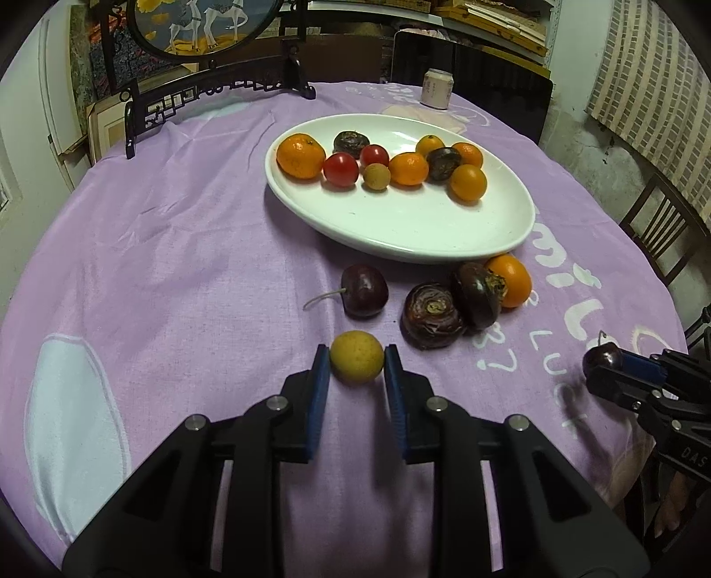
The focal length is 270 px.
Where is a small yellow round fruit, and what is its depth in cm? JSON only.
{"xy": [356, 363], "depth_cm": 11.7}
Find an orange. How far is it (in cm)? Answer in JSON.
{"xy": [510, 279], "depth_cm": 15.5}
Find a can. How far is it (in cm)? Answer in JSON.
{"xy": [437, 88], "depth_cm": 45.1}
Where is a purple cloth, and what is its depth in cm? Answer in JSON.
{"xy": [177, 248], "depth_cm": 17.9}
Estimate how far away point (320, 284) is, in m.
0.171
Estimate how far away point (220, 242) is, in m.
0.188
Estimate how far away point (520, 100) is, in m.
1.135
